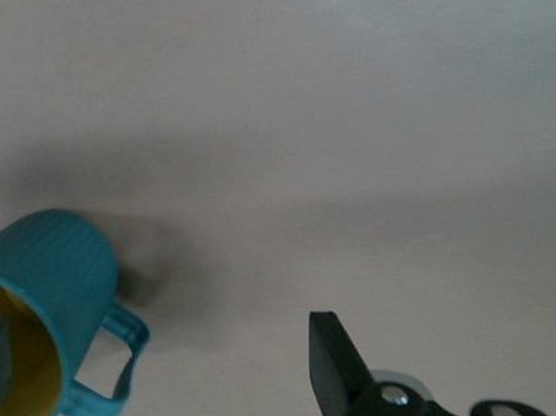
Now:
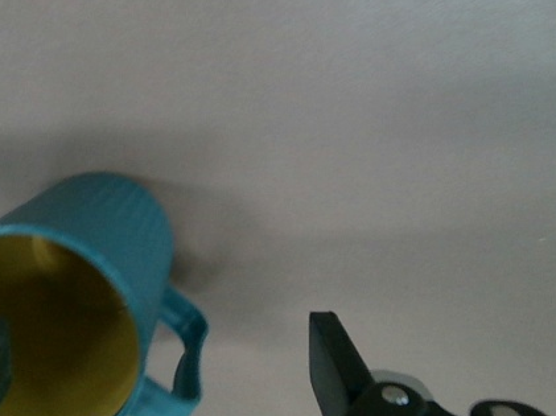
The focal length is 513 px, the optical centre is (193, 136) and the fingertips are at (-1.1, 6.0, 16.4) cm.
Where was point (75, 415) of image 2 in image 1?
out of view
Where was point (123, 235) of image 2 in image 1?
[64, 271]
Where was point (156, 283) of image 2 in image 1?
[93, 308]
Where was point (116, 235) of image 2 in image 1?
[58, 272]
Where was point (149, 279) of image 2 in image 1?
[86, 306]
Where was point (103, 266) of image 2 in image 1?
[39, 304]
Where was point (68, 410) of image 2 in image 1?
[17, 413]
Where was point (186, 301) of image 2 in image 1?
[132, 315]
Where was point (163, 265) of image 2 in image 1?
[103, 290]
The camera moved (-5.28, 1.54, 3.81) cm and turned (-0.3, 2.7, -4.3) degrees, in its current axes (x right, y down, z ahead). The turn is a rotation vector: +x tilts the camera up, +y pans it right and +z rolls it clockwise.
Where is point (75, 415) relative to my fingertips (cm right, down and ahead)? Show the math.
Same point in image 1: out of view, so can't triangulate
Depth by eye ≈ 18.5 cm
Right of the camera = (x − centre x) × depth ÷ focal length = (75 − 193) × 18.5 ÷ 513 = -4.3 cm
Down from the camera = (y − centre y) × depth ÷ focal length = (415 − 136) × 18.5 ÷ 513 = 10.1 cm
From the fingertips = (right, down, depth) − fingertips = (-4.3, 10.1, 18.5) − (-1.1, 6.0, 16.4) = (-3.2, 4.1, 2.1) cm
Between the fingers? no
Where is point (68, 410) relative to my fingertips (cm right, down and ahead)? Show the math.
Same point in image 1: (17, 413)
Lens distortion: small
Corrected for the turn = (17, 413) rotated by (0.3, -2.7, 4.3) degrees = (-31, 400)
Disparity in x = -31 − 68 = -99 px
Pixels from centre = -31 − 193 = -224 px
Depth = (focal length × move right − pixels from centre × move ahead) ÷ disparity = (513 × (-5.28) − (-224) × 3.81) ÷ (-99) = (-2708.64 − (-853.44)) ÷ (-99) = -1855.2 ÷ (-99) = 18.7 cm
Right of the camera = (x − centre x) × depth ÷ focal length = (68 − 193) × 18.7 ÷ 513 = -4.6 cm
Down from the camera = (y − centre y) × depth ÷ focal length = (410 − 136) × 18.7 ÷ 513 = 10.0 cm
From the fingertips = (right, down, depth) − fingertips = (-4.6, 10.0, 18.7) − (-1.1, 6.0, 16.4) = (-3.5, 4.0, 2.3) cm
Between the fingers? no
